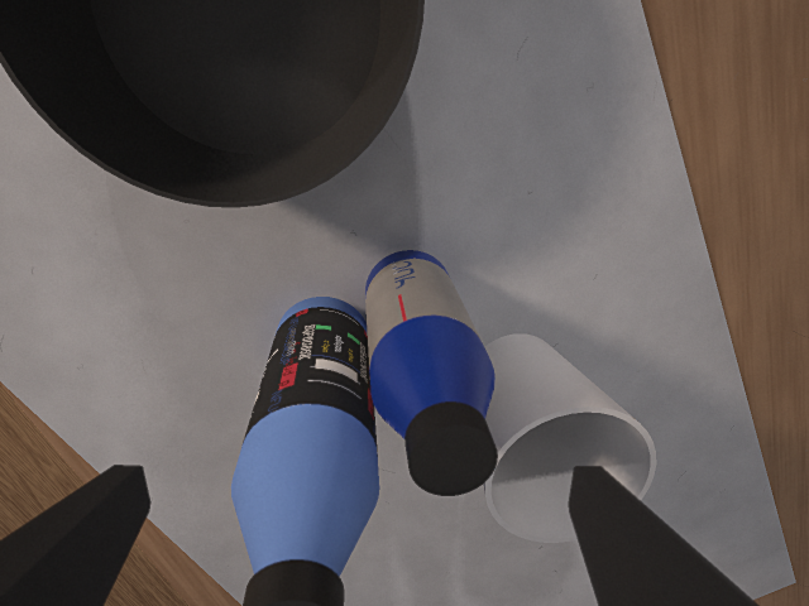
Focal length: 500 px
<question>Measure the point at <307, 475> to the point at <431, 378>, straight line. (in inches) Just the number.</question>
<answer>2</answer>
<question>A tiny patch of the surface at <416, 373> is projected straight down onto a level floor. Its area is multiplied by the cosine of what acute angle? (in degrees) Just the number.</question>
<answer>66</answer>
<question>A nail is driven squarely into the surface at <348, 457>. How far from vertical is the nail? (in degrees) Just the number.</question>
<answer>67</answer>
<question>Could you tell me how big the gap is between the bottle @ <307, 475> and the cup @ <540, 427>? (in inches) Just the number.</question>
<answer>2</answer>
